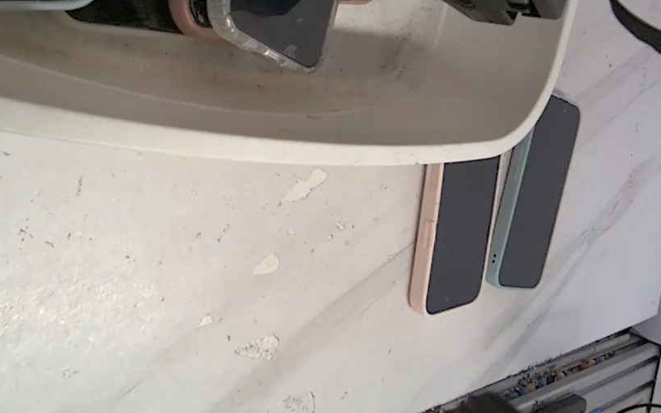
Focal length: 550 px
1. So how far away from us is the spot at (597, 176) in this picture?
roughly 23.5 inches
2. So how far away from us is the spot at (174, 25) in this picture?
roughly 8.8 inches
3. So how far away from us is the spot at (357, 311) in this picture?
roughly 15.0 inches
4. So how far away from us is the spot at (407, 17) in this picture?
roughly 13.8 inches
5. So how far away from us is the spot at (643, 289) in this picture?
roughly 29.5 inches
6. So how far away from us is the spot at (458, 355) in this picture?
roughly 19.2 inches
